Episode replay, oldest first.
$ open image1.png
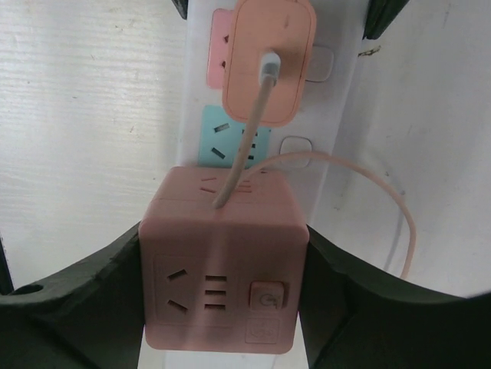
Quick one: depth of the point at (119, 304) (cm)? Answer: I'd estimate 9.4 cm.
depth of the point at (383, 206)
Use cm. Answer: The point at (383, 206) sits about 20.8 cm away.
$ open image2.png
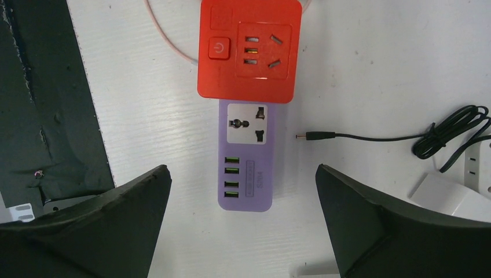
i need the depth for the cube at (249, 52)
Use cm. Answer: About 15.2 cm from the camera.
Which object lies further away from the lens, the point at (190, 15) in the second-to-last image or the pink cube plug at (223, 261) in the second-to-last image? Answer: The point at (190, 15) in the second-to-last image is further.
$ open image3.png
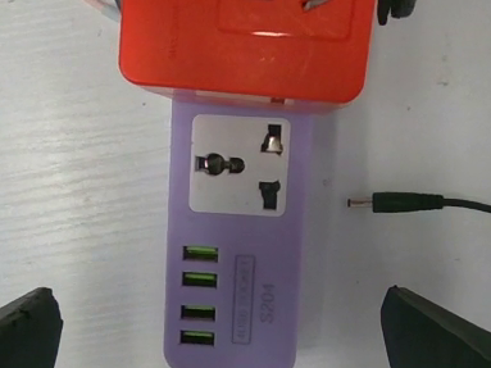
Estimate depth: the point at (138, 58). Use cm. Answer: Somewhere near 14.3 cm.
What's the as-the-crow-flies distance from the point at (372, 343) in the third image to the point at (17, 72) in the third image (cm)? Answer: 17.9 cm
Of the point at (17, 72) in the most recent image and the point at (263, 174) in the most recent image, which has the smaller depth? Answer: That would be the point at (263, 174) in the most recent image.
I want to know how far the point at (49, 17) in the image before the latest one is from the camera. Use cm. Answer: Around 23.9 cm.
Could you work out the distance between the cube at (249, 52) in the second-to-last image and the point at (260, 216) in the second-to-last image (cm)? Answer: Just about 16.2 cm.
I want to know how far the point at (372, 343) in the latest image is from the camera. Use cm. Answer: Roughly 22.2 cm from the viewpoint.
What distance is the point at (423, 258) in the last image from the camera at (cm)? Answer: Its depth is about 22.0 cm.
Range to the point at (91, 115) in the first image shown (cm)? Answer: The point at (91, 115) in the first image shown sits about 19.0 cm away.
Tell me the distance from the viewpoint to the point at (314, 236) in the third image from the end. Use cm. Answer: I'd say 11.9 cm.
